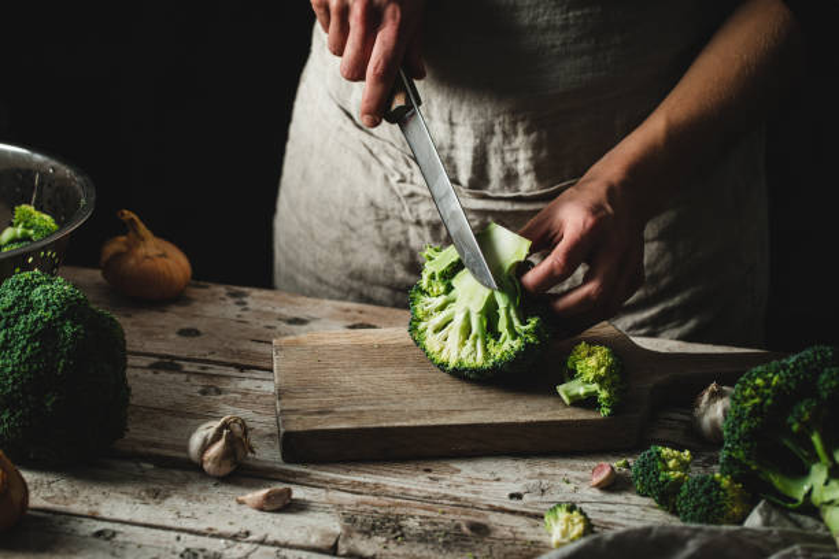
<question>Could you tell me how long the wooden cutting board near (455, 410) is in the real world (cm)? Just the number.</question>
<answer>43.7</answer>
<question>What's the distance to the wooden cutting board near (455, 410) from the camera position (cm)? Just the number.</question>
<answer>108.4</answer>
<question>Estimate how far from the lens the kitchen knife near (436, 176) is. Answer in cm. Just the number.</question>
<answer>109.9</answer>
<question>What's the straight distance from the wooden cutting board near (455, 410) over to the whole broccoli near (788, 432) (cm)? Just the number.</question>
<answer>27.9</answer>
